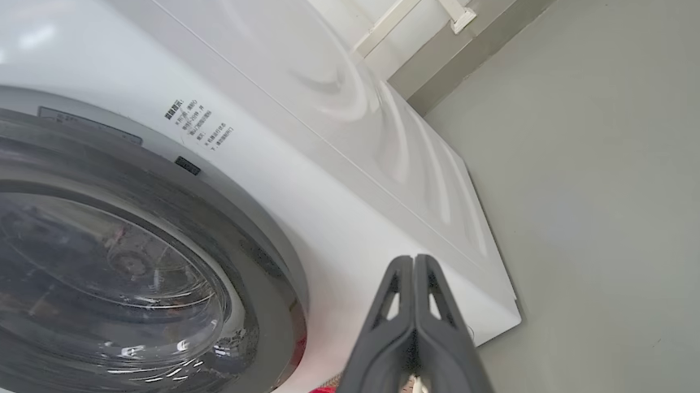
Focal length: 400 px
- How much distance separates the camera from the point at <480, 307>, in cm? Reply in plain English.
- In this image, the depth of the point at <480, 307> is roughly 49.4 centimetres.
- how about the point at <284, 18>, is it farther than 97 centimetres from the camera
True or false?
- False
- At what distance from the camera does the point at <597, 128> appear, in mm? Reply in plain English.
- The point at <597, 128> sits 666 millimetres from the camera.
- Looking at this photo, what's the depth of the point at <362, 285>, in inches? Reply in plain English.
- In this image, the depth of the point at <362, 285> is roughly 18.4 inches.
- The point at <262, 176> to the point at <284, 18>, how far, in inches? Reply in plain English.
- The point at <262, 176> and the point at <284, 18> sit about 10.8 inches from each other.
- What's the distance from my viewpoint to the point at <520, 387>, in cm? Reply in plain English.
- In this image, the depth of the point at <520, 387> is roughly 49.0 centimetres.
